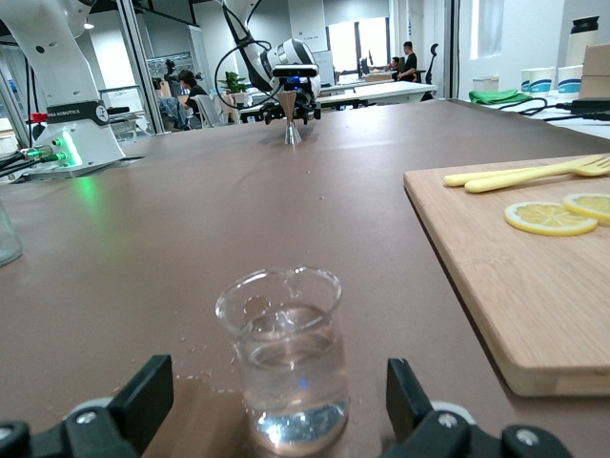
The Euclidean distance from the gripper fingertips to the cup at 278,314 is 6.6 cm.
